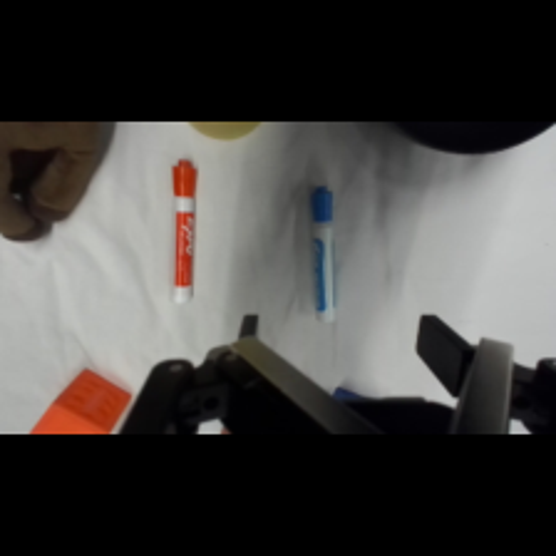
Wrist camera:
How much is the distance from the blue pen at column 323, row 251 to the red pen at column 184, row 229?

120 millimetres

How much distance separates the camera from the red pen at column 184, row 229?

252 millimetres

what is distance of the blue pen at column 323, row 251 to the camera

262 millimetres

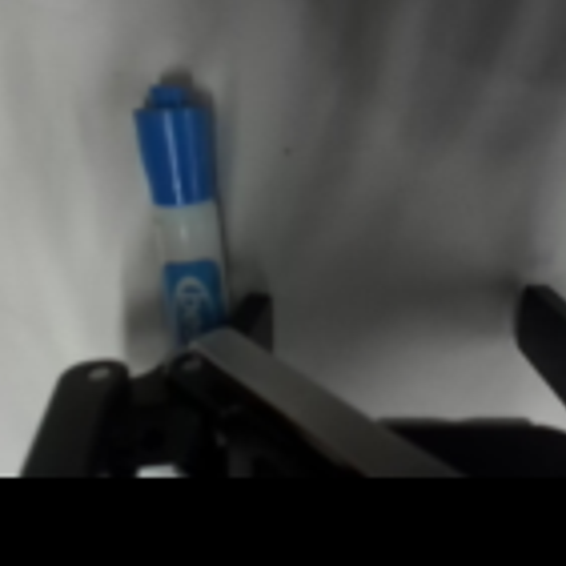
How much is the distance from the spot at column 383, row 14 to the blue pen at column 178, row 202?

70 millimetres

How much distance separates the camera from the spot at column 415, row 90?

123 millimetres

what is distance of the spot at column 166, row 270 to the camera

128 millimetres

